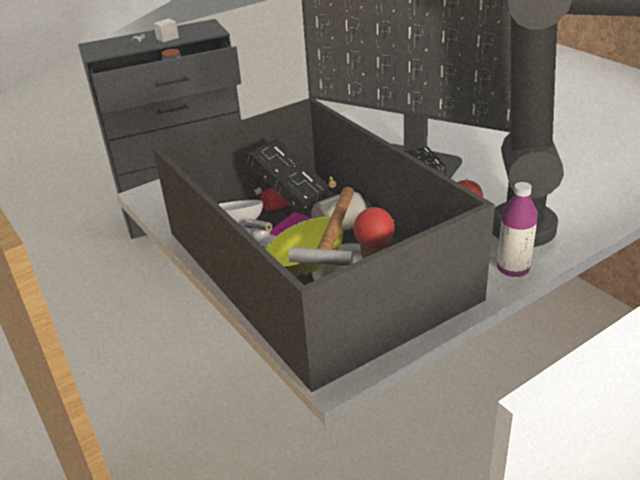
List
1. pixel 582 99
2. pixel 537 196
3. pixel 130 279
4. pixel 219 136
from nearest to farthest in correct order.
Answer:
pixel 537 196 < pixel 219 136 < pixel 582 99 < pixel 130 279

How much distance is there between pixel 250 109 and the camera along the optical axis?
4245mm

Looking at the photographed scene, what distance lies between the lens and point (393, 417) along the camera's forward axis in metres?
2.259

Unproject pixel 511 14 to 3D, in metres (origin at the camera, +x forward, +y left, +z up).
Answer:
(1.228, -0.333, 0.392)

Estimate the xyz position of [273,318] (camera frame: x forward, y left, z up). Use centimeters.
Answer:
(122.9, 8.1, -13.6)

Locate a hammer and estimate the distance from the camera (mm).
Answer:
(328, 239), 1277 mm

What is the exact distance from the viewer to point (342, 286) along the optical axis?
3.671 feet

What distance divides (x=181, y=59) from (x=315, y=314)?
1.858m

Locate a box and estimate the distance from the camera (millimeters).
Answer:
(287,175), 1517 millimeters

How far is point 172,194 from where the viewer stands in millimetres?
1493

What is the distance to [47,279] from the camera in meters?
2.975

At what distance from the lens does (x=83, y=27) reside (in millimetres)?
5280

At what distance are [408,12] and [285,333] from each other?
809 millimetres

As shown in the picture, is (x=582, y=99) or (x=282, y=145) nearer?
(x=282, y=145)

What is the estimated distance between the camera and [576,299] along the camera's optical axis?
2666mm

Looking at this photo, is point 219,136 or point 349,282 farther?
point 219,136

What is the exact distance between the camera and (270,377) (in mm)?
2435

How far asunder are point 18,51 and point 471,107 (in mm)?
4042

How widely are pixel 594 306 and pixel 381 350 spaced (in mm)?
1649
